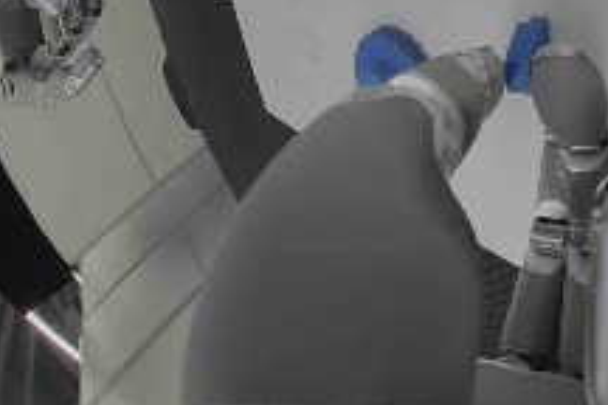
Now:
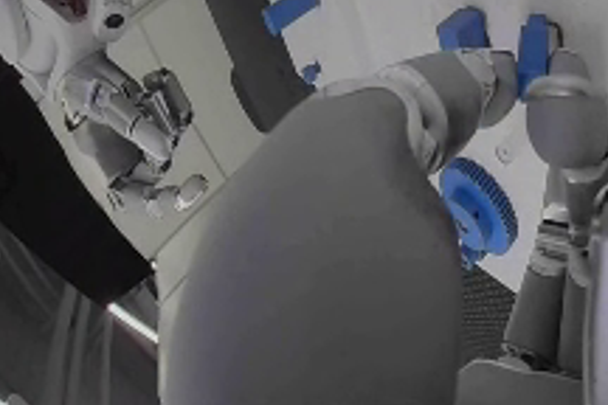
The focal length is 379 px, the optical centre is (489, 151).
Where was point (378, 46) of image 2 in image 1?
out of view
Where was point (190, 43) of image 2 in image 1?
[125, 31]
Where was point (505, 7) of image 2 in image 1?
out of view
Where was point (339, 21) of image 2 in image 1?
out of view
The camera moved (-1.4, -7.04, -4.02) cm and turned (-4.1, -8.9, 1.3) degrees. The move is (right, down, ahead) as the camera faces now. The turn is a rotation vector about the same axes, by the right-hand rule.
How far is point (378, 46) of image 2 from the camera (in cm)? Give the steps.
In image 1: out of view, so can't triangulate
Estimated depth ≈ 23.5 cm
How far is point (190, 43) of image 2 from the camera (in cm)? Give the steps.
In image 1: (125, 31)
Lens distortion: too large to triangulate
Estimated depth ≈ 130.6 cm
